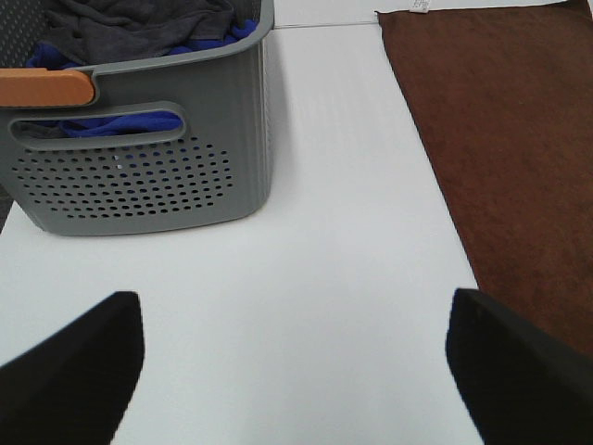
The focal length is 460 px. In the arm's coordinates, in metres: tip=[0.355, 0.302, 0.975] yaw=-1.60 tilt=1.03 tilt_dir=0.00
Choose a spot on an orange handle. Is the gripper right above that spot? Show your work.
Orange handle: at (45, 88)
Going straight down, the gripper lands: below the image
Error right in the image ≈ -0.157 m
Error up in the image ≈ 0.184 m
Image right, in the arm's axes = (cos(yaw), sin(yaw)) = (cos(-1.60), sin(-1.60)) = (-0.029, -1.000)
Image up, in the arm's axes = (-sin(yaw), cos(yaw)) = (1.000, -0.029)
Move = error right · image right + error up · image up = -0.157 · (-0.029, -1.000) + 0.184 · (1.000, -0.029) = (0.189, 0.152) m
Goal = tip + move = (0.355, 0.302) + (0.189, 0.152) = (0.544, 0.454) m
Distance to move = √(0.189² + 0.152²) = 0.243 m
Lined up (within 0.02 m)? 0.243 ≥ 0.02, so no
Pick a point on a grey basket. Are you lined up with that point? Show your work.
Grey basket: at (140, 175)
Going straight down, the gripper lands: below the image
Error right in the image ≈ -0.129 m
Error up in the image ≈ 0.196 m
Image right, in the arm's axes = (cos(yaw), sin(yaw)) = (cos(-1.60), sin(-1.60)) = (-0.029, -1.000)
Image up, in the arm's axes = (-sin(yaw), cos(yaw)) = (1.000, -0.029)
Move = error right · image right + error up · image up = -0.129 · (-0.029, -1.000) + 0.196 · (1.000, -0.029) = (0.200, 0.123) m
Goal = tip + move = (0.355, 0.302) + (0.200, 0.123) = (0.555, 0.425) m
Distance to move = √(0.200² + 0.123²) = 0.235 m
Lined up (within 0.02 m)? 0.235 ≥ 0.02, so no
